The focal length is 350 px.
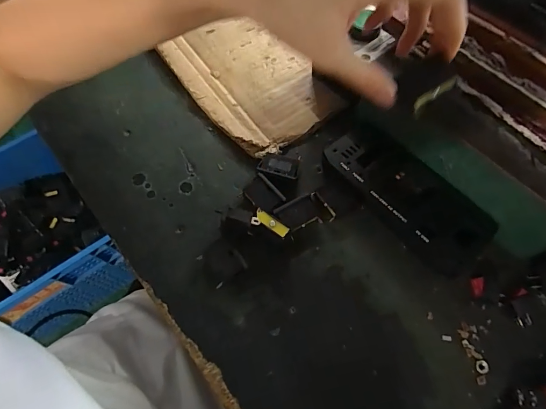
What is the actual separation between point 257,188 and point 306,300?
102 mm

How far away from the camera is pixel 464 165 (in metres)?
0.260

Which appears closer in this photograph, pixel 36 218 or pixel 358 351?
pixel 358 351

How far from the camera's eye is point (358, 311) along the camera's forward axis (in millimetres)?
263

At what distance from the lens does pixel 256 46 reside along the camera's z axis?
1.231 ft

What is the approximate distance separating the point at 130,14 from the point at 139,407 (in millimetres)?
306

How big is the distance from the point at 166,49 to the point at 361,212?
0.866ft

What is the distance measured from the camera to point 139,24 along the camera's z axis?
0.228 meters

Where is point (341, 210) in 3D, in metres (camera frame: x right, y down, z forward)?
(0.059, 0.005, 0.293)

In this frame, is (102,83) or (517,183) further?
(102,83)

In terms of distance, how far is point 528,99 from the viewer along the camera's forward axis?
0.779 ft

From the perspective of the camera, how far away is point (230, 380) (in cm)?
24.5

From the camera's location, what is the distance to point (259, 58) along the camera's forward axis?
0.369m

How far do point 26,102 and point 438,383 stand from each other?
375 mm

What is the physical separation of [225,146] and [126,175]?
9.4 cm

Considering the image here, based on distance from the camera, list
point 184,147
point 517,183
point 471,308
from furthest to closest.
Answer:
point 184,147
point 471,308
point 517,183

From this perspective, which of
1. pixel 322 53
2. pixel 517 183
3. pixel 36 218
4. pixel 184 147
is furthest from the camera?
pixel 36 218

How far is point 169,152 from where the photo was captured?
32.9cm

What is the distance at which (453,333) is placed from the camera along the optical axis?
25.3 cm

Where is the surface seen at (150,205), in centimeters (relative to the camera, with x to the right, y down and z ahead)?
(-10.6, 0.1, 30.3)

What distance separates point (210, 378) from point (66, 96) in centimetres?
30.0

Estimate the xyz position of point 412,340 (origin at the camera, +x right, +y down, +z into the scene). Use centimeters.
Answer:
(10.3, 10.0, 25.2)
